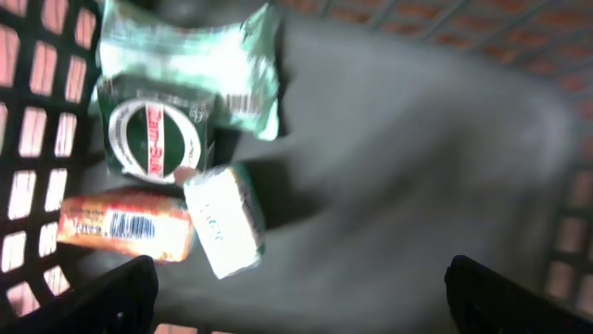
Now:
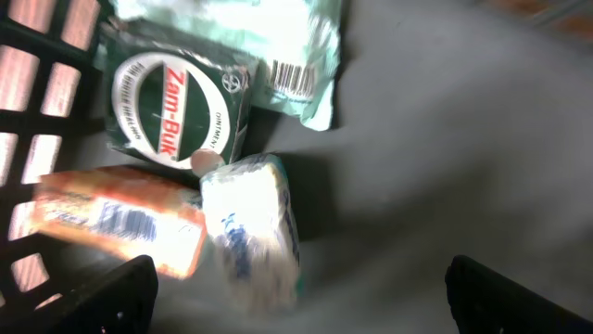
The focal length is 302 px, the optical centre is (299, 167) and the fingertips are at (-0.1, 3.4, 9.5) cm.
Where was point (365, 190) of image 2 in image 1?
[314, 180]
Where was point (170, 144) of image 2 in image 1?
[156, 165]
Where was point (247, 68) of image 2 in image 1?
[206, 103]
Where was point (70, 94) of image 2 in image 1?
[71, 136]
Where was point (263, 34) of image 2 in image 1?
[215, 76]
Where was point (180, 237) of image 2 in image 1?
[172, 231]
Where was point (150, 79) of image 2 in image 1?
[135, 119]
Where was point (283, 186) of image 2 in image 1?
[242, 182]
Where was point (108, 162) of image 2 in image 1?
[108, 186]
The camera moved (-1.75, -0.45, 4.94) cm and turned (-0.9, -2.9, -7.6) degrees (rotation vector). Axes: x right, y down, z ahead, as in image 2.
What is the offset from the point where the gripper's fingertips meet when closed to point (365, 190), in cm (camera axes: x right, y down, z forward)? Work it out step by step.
Match in image 1: (314, 180)
Lens distortion: small
Corrected for the turn = (314, 180) rotated by (0.9, 2.9, 7.6) degrees = (328, 178)
Shift in x = 328 - 365 = -37 px
Pixels from centre = 328 - 299 = 29 px
Depth = (focal length * move right - pixels from centre * move ahead) / shift = (302 * (-1.75) - 29 * 4.94) / (-37) = (-528.5 - 143.26) / (-37) = -671.76 / (-37) = 18.2 cm
Right of the camera = (x - centre x) * depth / focal length = (365 - 299) * 18.2 / 302 = 4.0 cm
Down from the camera = (y - centre y) * depth / focal length = (190 - 167) * 18.2 / 302 = 1.4 cm
Offset = (right, down, depth) - fingertips = (4.0, 1.4, 18.2) - (-0.1, 3.4, 9.5) = (4.1, -2.0, 8.7) cm
Between the fingers? no
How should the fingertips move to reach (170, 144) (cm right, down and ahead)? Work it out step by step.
Match in image 1: (156, 165)
Lens distortion: small
Corrected for the turn = (156, 165) rotated by (0.9, 2.9, 7.6) degrees = (176, 143)
Shift in x = 176 - 170 = 6 px, too small to triangulate
Estimated depth ~ 14.6 cm
Right of the camera = (x - centre x) * depth / focal length = (170 - 299) * 14.6 / 302 = -6.2 cm
Down from the camera = (y - centre y) * depth / focal length = (144 - 167) * 14.6 / 302 = -1.1 cm
Offset = (right, down, depth) - fingertips = (-6.2, -1.1, 14.6) - (-0.1, 3.4, 9.5) = (-6.1, -4.5, 5.1) cm
Between the fingers? no
